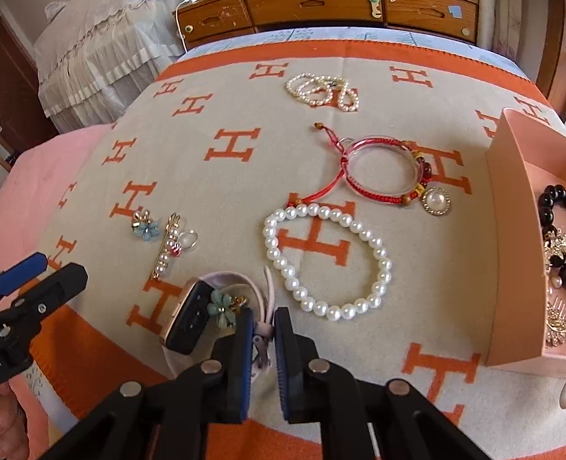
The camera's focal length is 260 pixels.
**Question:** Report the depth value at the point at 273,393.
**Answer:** I'd say 4.6 inches.

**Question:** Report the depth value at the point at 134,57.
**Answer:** I'd say 35.0 inches.

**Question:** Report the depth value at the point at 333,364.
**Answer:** I'd say 3.1 inches.

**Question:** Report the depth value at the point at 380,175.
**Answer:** I'd say 6.8 inches.

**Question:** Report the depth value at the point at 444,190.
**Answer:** I'd say 6.1 inches.

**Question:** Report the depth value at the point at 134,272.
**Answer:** I'd say 6.8 inches.

